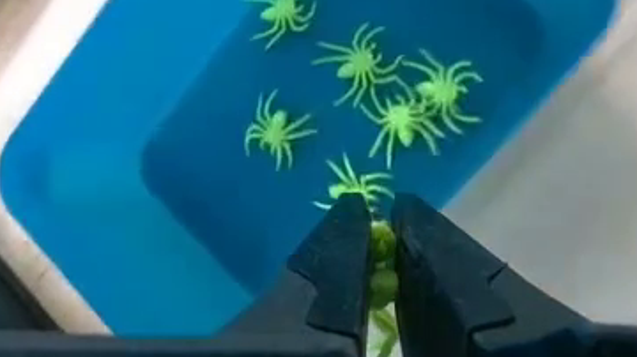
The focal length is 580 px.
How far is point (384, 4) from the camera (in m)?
0.230
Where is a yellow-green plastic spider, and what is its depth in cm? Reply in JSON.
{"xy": [275, 131], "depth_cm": 24.2}
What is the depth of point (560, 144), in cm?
21.2
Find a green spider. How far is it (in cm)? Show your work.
Pixel: (443, 91)
Edges: (427, 102), (471, 69)
Size in pixels = √((471 − 427)² + (102 − 69)²) = 55 px
True size ≈ 2.1 cm
Distance = focal length × true size ÷ size in pixels = 580 × 2.1 ÷ 55 = 22.1 cm
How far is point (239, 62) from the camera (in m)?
0.247
